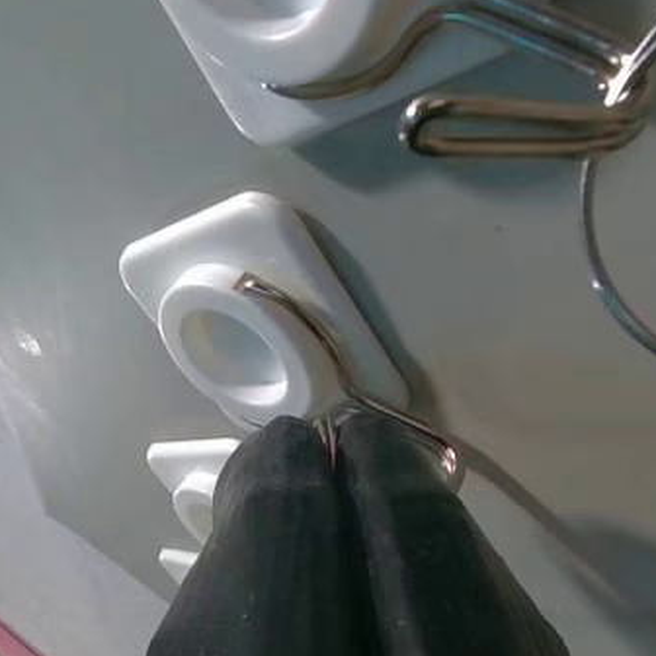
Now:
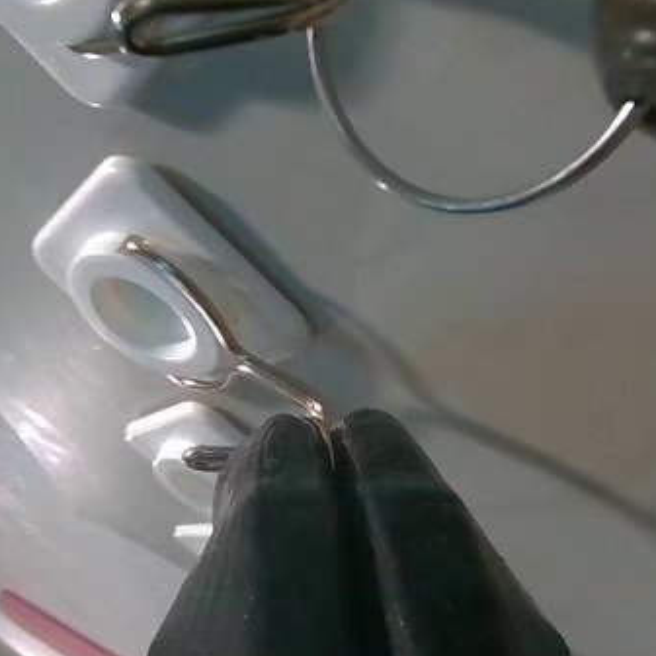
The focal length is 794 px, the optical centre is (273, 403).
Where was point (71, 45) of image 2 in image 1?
[272, 86]
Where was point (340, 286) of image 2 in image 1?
[457, 367]
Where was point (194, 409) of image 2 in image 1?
[235, 443]
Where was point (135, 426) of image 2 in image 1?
[159, 449]
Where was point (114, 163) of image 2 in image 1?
[253, 198]
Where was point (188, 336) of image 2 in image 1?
[279, 381]
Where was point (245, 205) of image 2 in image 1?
[381, 270]
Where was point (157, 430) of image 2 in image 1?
[184, 458]
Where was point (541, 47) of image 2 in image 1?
out of view
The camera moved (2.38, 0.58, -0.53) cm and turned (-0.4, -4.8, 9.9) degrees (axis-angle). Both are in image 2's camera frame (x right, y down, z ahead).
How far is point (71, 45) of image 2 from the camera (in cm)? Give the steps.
Match in image 1: (272, 86)
Lens distortion: small
With the camera's turn undone = (272, 86) rotated by (0.4, 4.8, -9.9) degrees = (283, 79)
Shift in x = 283 - 71 = 212 px
Pixels from centre = 283 - 273 = 10 px
Depth = (focal length × move right - pixels from centre × move ahead) / shift = (794 × 2.38 - 10 × (-0.53)) / 212 = (1889.72 - (-5.3)) / 212 = 1895.02 / 212 = 8.9 cm
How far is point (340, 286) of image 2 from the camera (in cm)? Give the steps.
Match in image 1: (457, 367)
Lens distortion: small
With the camera's turn undone = (457, 367) rotated by (0.4, 4.8, -9.9) degrees = (519, 323)
Shift in x = 519 - 340 = 179 px
Pixels from centre = 519 - 273 = 246 px
Depth = (focal length × move right - pixels from centre × move ahead) / shift = (794 × 2.38 - 246 × (-0.53)) / 179 = (1889.72 - (-130.38)) / 179 = 2020.1 / 179 = 11.3 cm
